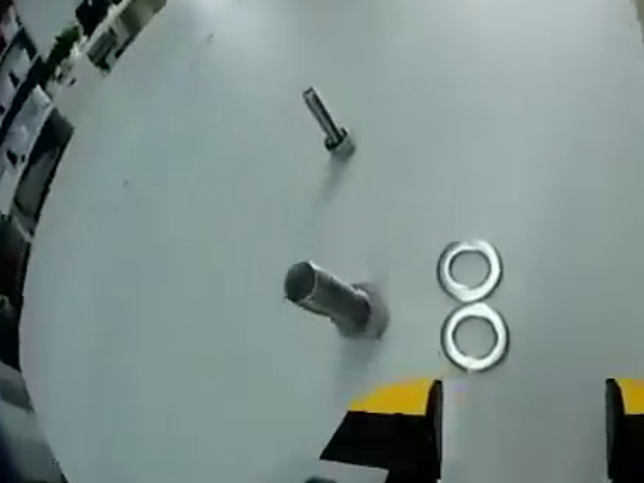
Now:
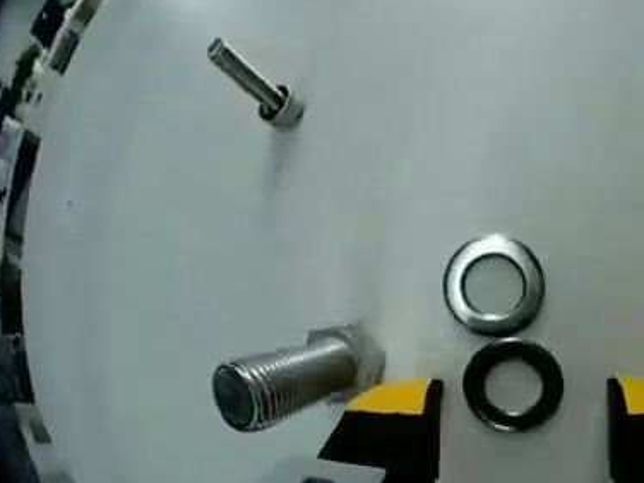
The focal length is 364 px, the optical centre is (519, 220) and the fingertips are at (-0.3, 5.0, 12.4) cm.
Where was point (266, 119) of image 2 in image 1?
[328, 148]
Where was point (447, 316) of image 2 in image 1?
[437, 287]
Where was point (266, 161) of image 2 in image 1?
[320, 180]
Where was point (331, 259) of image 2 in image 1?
[362, 246]
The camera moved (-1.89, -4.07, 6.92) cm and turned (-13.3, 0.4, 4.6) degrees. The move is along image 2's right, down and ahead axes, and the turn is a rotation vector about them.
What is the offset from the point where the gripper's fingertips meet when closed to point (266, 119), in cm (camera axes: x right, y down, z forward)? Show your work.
In image 1: (328, 148)
Lens distortion: too large to triangulate
Depth by eye ~ 13.3 cm
Right of the camera ~ -11.7 cm
Down from the camera ~ -4.7 cm
From the fingertips = (right, down, depth) - fingertips = (-11.7, -4.7, 13.3) - (-0.3, 5.0, 12.4) = (-11.4, -9.7, 0.9) cm
Would closing now pinch that exact spot? no
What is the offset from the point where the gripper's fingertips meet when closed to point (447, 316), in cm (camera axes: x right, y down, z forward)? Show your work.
In image 1: (437, 287)
Lens distortion: small
Without the rotation = (437, 287) rotated by (13.3, -0.4, -4.6) degrees = (438, 208)
Disparity in y = 208 - 316 = -108 px
Pixels from centre = 208 - 220 = -12 px
Depth = (focal length * move down - pixels from centre * move ahead) / disparity = (364 * (-4.07) - (-12) * 6.92) / (-108) = (-1481.48 - (-83.04)) / (-108) = -1398.44 / (-108) = 12.9 cm
Right of the camera = (x - centre x) * depth / focal length = (447 - 519) * 12.9 / 364 = -2.6 cm
Down from the camera = (y - centre y) * depth / focal length = (316 - 220) * 12.9 / 364 = 3.4 cm
From the fingertips = (right, down, depth) - fingertips = (-2.6, 3.4, 12.9) - (-0.3, 5.0, 12.4) = (-2.3, -1.6, 0.5) cm
Would closing now pinch that exact spot? maybe
